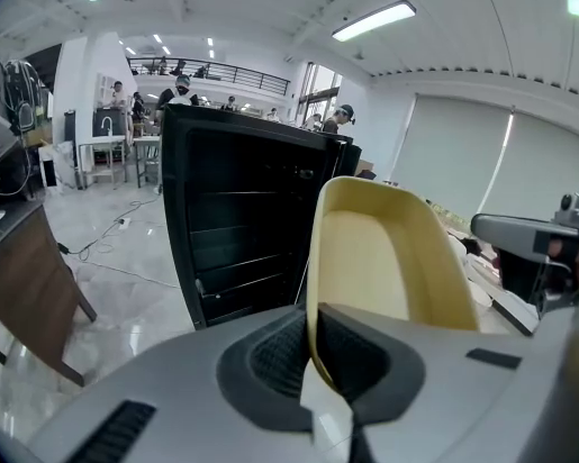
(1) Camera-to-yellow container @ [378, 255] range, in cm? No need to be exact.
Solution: 15 centimetres
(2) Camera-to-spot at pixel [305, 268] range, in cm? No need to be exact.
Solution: 55 centimetres
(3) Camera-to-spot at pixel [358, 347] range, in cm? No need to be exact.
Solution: 7 centimetres
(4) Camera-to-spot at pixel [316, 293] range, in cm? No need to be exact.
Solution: 10 centimetres
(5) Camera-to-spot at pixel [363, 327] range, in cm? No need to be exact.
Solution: 7 centimetres
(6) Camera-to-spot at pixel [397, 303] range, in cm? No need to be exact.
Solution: 13 centimetres
